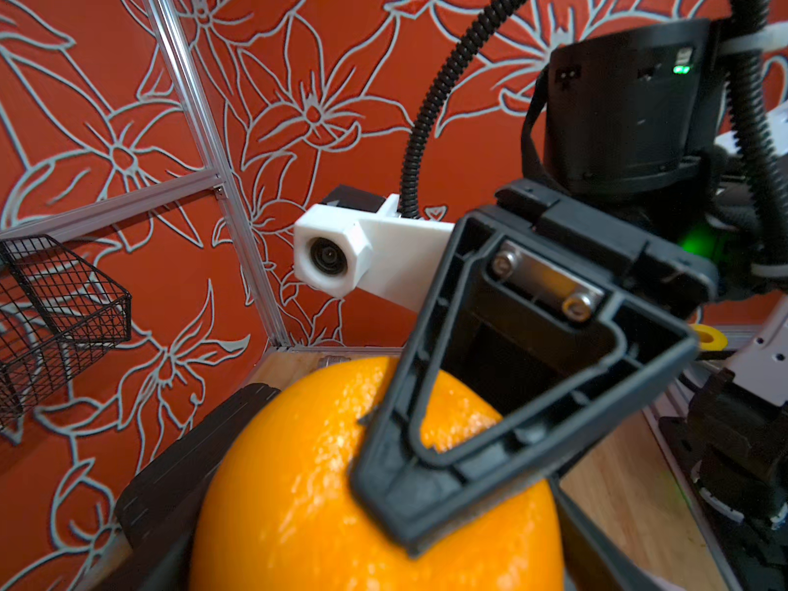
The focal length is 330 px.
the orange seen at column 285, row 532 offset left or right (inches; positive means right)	-0.6
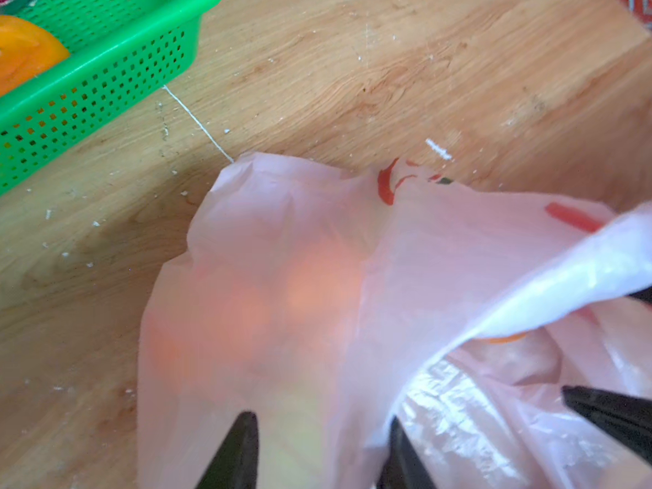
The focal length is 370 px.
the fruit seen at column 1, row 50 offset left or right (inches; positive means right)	-7.8
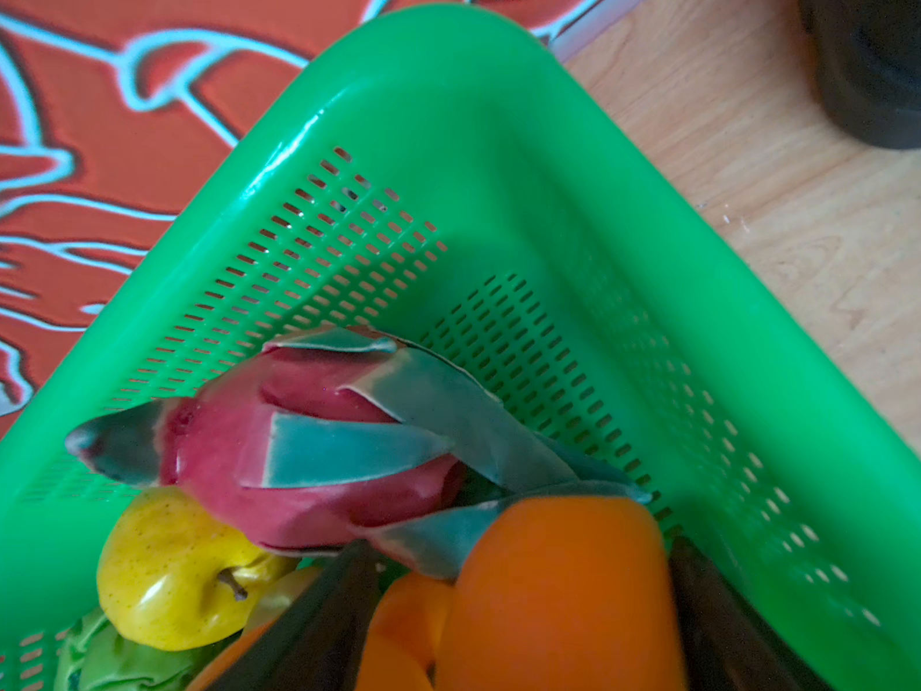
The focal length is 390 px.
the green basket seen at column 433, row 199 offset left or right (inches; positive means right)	-1.4
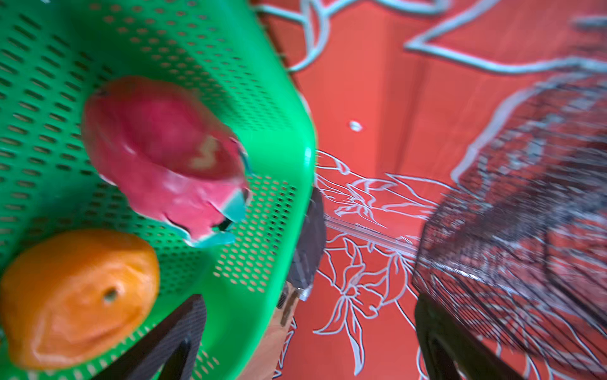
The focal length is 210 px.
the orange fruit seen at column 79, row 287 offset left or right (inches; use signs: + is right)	-5.0
